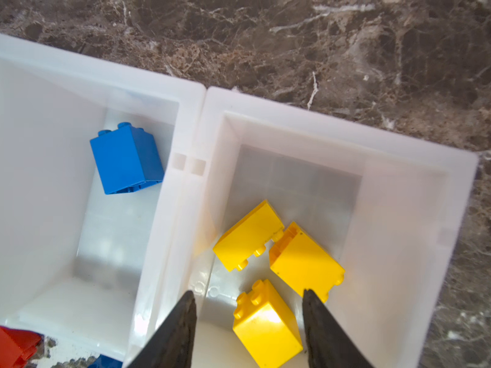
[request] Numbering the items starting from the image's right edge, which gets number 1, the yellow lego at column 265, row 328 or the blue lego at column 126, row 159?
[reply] The yellow lego
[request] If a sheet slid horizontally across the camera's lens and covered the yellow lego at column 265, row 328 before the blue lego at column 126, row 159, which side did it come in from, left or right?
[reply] Right
